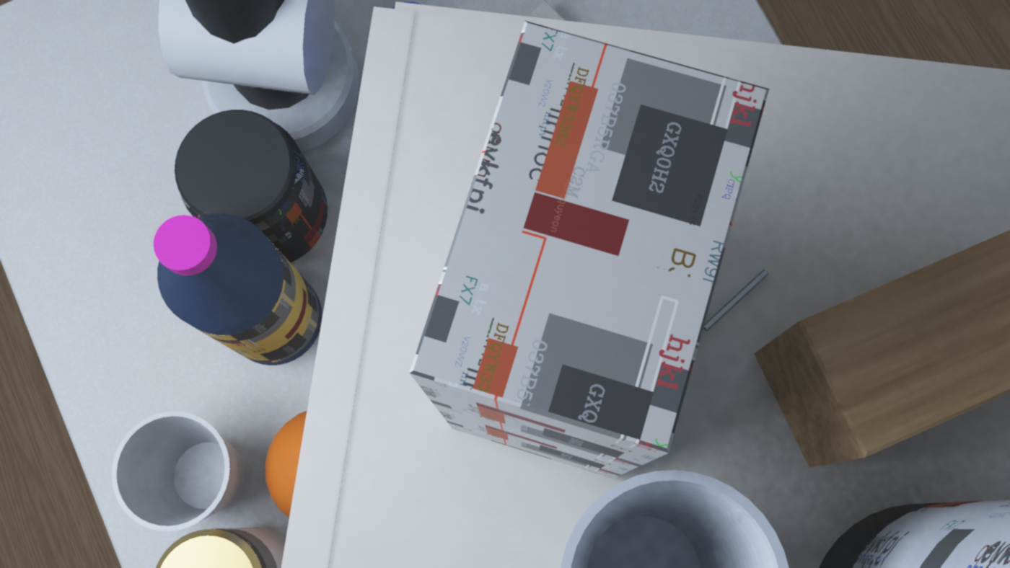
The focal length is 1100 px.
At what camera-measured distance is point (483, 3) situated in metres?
0.841

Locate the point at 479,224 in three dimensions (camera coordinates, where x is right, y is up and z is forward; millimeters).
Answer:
(-6, 14, 266)

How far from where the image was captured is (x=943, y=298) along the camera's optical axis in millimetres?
354

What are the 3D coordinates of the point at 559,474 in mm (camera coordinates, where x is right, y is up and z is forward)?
(21, -72, 415)

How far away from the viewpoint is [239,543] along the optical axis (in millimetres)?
641

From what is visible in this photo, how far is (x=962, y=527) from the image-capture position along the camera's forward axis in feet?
1.006

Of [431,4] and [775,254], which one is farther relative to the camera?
[431,4]

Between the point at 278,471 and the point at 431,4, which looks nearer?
the point at 278,471

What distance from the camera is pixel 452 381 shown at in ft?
0.845

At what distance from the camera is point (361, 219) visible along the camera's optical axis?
43.6 centimetres

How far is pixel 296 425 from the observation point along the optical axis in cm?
71.3

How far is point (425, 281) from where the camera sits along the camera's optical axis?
1.414 feet

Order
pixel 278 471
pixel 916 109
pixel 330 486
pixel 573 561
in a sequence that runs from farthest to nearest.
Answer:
pixel 278 471, pixel 916 109, pixel 330 486, pixel 573 561

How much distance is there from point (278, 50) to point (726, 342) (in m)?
0.385

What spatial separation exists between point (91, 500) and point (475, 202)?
148.9 cm

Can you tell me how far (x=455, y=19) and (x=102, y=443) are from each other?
471 millimetres

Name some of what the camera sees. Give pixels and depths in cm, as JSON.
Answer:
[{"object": "jar", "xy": [252, 179], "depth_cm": 69.3}, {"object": "cup", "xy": [175, 471], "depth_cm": 76.6}]

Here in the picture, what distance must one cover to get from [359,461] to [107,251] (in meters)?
0.463
